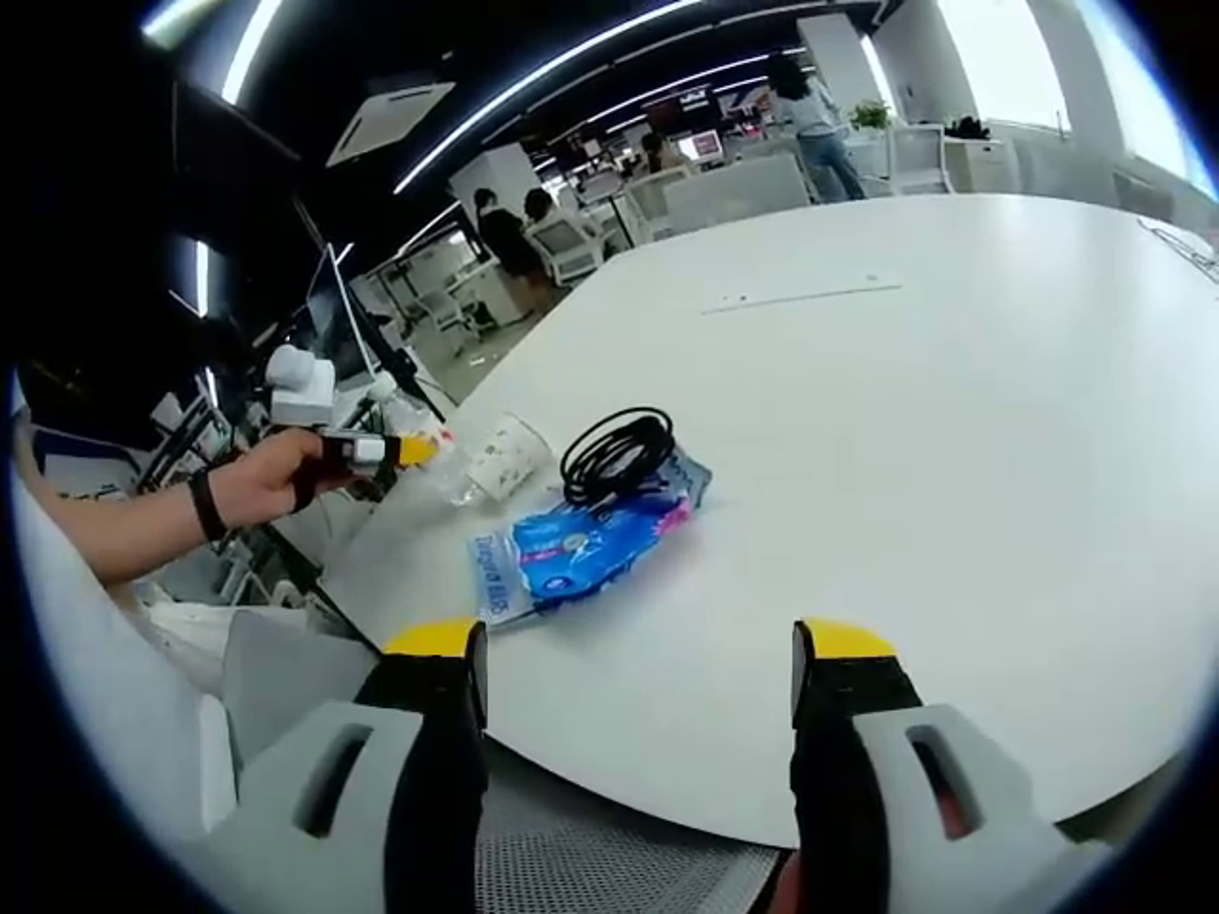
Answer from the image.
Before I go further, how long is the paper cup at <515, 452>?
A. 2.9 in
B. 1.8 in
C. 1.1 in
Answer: A
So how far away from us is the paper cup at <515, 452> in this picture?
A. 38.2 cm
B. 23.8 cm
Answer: A
